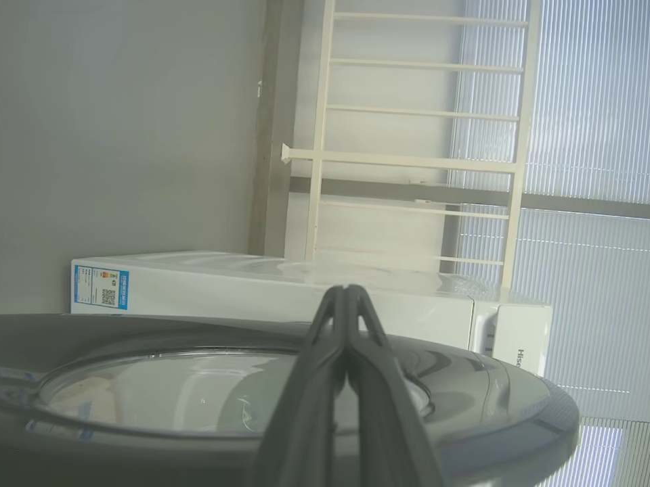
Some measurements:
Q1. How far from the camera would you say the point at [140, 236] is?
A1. 73 centimetres.

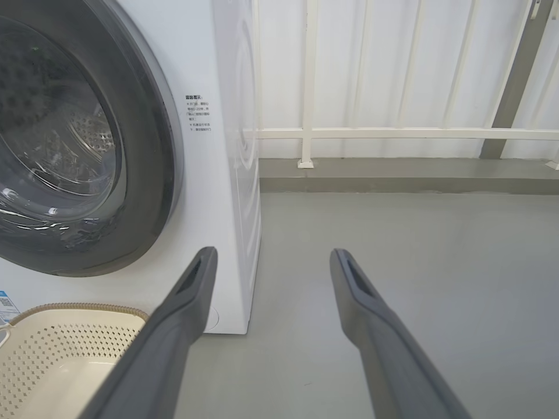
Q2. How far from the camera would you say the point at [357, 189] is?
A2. 130 centimetres.

